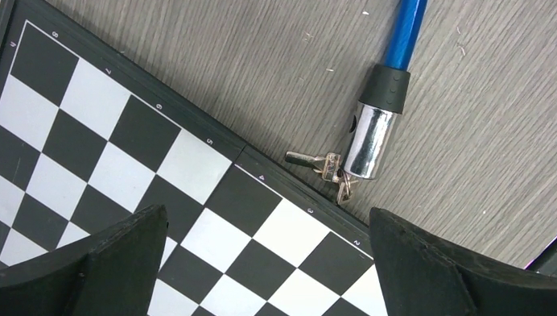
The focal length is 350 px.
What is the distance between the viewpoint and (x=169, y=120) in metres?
0.204

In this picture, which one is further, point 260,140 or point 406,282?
point 260,140

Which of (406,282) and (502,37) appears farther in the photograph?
(502,37)

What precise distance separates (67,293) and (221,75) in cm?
15.9

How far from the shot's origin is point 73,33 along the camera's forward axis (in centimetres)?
19.6

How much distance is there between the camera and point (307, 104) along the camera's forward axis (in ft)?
0.691

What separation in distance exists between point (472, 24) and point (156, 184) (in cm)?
20.2

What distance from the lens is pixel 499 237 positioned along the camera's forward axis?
0.221m

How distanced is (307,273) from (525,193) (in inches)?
5.56

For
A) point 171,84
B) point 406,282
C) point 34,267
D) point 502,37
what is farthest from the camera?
point 171,84

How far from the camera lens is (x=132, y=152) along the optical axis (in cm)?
21.4

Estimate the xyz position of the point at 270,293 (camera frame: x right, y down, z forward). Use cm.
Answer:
(-0.6, 9.2, 23.3)

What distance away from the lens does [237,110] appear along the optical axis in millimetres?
218

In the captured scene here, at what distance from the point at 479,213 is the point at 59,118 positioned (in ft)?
0.881

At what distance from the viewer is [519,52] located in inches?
7.38

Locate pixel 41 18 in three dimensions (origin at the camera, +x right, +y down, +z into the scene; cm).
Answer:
(-13.4, -7.9, 19.5)

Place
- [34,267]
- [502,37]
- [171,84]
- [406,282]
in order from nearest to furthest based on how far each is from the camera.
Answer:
[34,267] → [406,282] → [502,37] → [171,84]

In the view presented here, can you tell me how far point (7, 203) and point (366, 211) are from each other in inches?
9.83

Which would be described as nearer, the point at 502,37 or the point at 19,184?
the point at 502,37

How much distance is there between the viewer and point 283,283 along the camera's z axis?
0.751 feet

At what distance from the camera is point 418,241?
10.0cm

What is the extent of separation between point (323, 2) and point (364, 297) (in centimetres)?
18.1

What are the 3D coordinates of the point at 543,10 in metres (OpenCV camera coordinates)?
(0.135, -0.075, 0.180)
